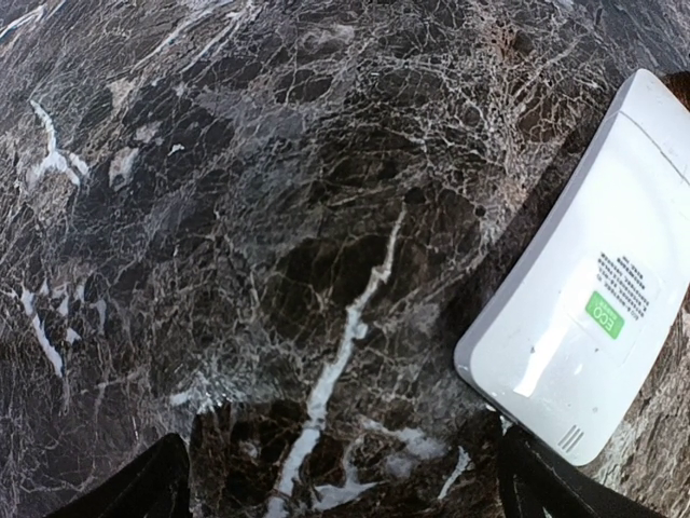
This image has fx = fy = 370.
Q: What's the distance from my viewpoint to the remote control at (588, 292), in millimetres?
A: Depth: 83 millimetres.
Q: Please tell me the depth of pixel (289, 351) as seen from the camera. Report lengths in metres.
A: Roughly 0.103 metres from the viewpoint.
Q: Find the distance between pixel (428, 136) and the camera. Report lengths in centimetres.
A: Maybe 11.1 centimetres.
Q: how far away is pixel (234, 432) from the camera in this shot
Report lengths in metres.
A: I'd say 0.100 metres.
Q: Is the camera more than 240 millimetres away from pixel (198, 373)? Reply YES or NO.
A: NO
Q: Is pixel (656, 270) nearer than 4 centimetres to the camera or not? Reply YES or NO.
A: NO
